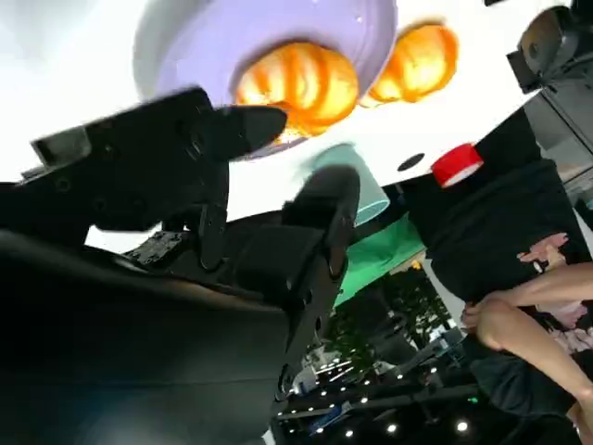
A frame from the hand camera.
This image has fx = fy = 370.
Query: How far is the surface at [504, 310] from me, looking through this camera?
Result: Approximately 32.8 inches.
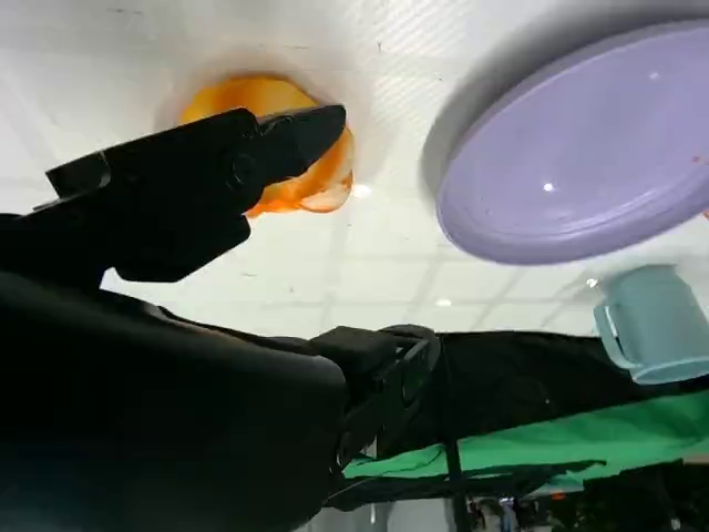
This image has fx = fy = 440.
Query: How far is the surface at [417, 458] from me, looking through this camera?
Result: Approximately 30.4 inches.
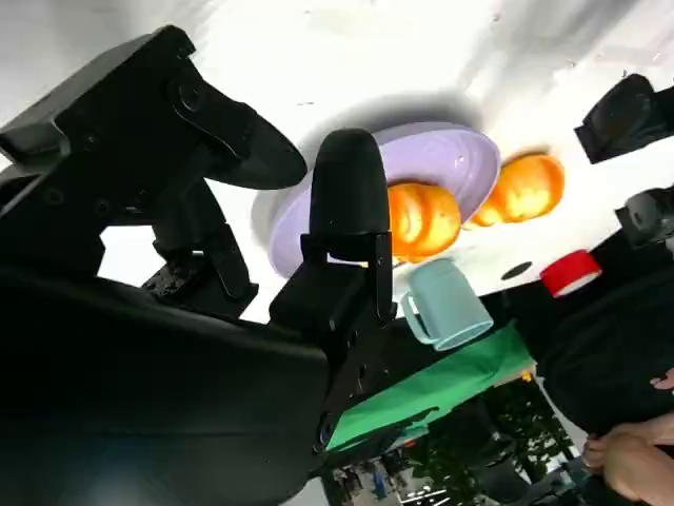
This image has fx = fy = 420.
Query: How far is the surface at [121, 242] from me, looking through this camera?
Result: Approximately 11.2 inches.
